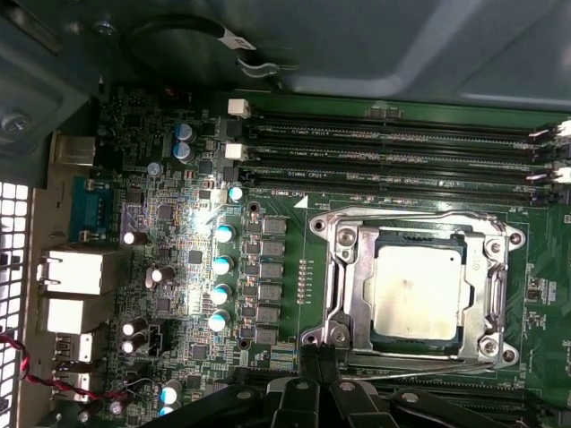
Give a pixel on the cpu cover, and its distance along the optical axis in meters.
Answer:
(487, 286), 0.162 meters

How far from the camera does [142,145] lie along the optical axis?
0.573 feet

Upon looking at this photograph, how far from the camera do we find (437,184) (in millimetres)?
170

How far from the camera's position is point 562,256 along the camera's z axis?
16.9 centimetres

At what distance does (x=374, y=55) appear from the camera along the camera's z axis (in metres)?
0.143

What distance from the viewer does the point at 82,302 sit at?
14.4cm

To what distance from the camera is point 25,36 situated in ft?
0.317

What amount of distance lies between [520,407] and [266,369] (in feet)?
0.389

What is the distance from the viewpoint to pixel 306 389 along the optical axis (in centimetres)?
10.3

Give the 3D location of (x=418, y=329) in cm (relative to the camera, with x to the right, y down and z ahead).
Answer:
(6.1, 5.3, 16.2)

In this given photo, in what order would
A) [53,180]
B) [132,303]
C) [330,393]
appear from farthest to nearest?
1. [132,303]
2. [53,180]
3. [330,393]

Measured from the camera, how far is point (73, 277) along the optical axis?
0.469ft

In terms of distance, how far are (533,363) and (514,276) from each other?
4.2 centimetres

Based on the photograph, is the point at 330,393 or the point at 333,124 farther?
the point at 333,124

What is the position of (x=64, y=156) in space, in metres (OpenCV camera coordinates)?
(-0.094, -0.025, 0.149)

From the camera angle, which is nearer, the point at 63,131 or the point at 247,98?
the point at 63,131

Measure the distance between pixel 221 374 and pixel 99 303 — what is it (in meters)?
0.066

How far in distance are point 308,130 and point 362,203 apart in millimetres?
44

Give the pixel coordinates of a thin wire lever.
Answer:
(455, 371)
